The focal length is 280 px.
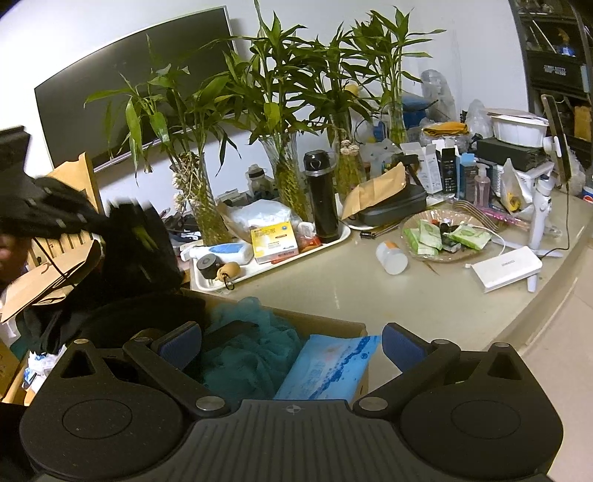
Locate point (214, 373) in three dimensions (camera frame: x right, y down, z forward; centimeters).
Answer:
(-7.4, 10.7, 23.5)

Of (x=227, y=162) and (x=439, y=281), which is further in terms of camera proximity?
(x=227, y=162)

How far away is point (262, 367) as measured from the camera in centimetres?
23.6

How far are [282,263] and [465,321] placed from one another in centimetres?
43.8

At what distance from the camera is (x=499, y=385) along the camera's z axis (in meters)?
0.053

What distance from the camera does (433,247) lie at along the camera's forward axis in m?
0.580

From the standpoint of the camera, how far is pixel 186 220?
100.6 cm

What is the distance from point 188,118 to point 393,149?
0.673m

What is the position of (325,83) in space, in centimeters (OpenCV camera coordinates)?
(10.3, -56.2, 76.6)

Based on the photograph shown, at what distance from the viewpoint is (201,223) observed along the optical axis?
2.516 ft

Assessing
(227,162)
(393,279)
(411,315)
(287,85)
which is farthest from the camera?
(227,162)

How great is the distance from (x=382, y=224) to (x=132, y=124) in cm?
67.6

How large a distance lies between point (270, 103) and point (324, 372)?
24.51 inches

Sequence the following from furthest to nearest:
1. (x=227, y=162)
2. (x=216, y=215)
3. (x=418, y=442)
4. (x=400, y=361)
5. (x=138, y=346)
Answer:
(x=227, y=162) → (x=216, y=215) → (x=400, y=361) → (x=138, y=346) → (x=418, y=442)

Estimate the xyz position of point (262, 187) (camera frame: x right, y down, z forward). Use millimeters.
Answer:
(-130, -297, 1140)

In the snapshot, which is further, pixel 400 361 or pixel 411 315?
pixel 411 315

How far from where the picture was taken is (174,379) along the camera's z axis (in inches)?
2.54

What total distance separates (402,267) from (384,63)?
0.715 m

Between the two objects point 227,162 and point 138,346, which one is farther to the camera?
point 227,162

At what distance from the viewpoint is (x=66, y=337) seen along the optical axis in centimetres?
52.3

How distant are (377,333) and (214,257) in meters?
0.448

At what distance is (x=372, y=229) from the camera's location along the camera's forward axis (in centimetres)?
73.7

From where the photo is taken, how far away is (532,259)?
425mm
